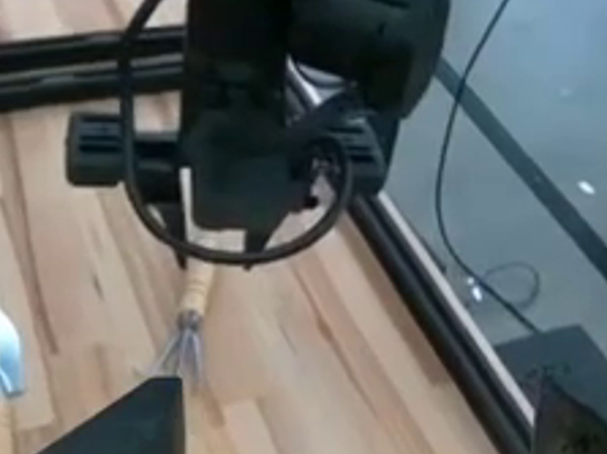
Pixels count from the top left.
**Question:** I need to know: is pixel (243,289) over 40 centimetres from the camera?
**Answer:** yes

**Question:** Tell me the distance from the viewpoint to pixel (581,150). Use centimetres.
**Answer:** 230.8

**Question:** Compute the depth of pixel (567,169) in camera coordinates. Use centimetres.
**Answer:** 224.0

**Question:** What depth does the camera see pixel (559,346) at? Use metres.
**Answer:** 0.847

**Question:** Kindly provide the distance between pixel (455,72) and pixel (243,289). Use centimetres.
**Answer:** 200.2

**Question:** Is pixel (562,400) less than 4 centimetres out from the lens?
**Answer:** no

